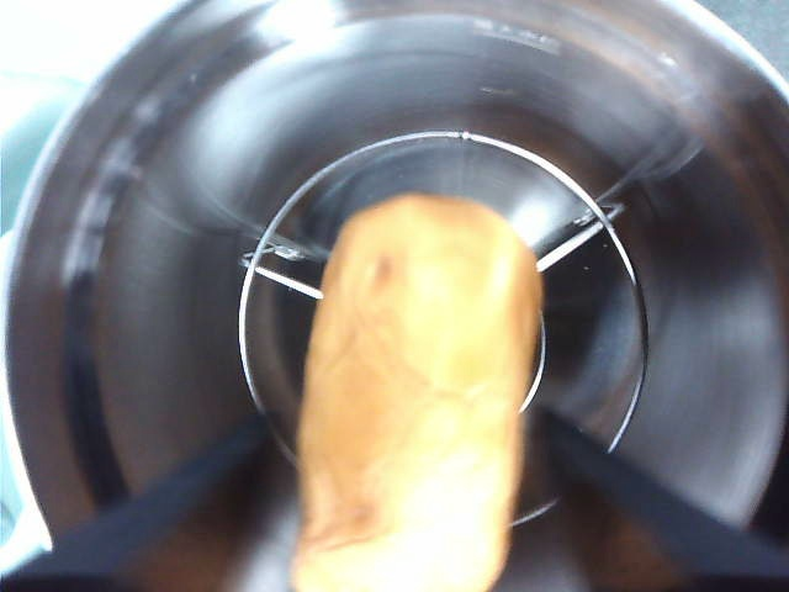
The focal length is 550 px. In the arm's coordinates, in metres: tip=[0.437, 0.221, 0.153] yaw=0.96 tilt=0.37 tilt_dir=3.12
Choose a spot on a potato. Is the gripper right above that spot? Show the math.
Potato: at (417, 408)
Where the gripper would land: (408, 427)
Offset right in the image ~ 0.007 m
Offset up in the image ~ 0.011 m
Image right, in the arm's axes = (cos(yaw), sin(yaw)) = (cos(0.96), sin(0.96)) = (0.574, 0.819)
Image up, in the arm's axes = (-sin(yaw), cos(yaw)) = (-0.819, 0.574)
Move = offset right * image right + offset up * image up = 0.007 * (0.574, 0.819) + 0.011 * (-0.819, 0.574) = (-0.005, 0.012) m
New position = tip + move = (0.437, 0.221) + (-0.005, 0.012) = (0.432, 0.233) m
Distance to move = sqrt((-0.005)**2 + 0.012**2) = 0.013 m
Lined up (within 0.02 m)? 0.013 < 0.02, so yes
